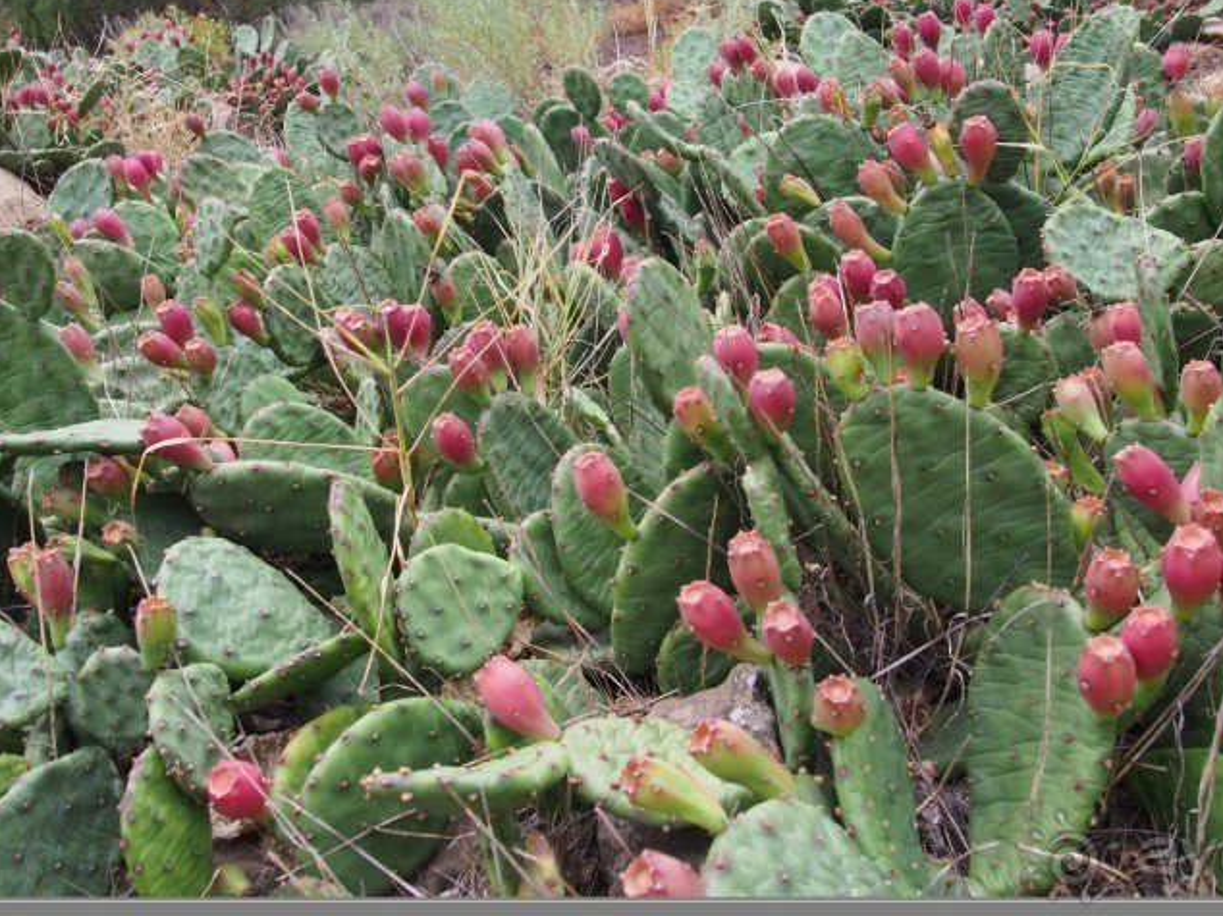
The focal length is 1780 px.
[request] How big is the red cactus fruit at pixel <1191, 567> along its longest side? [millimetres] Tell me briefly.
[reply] Roughly 51 millimetres at its longest.
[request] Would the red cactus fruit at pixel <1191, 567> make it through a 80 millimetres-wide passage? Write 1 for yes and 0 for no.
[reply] 1
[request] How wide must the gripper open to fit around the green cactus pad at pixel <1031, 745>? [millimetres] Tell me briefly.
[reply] Probably around 79 millimetres.
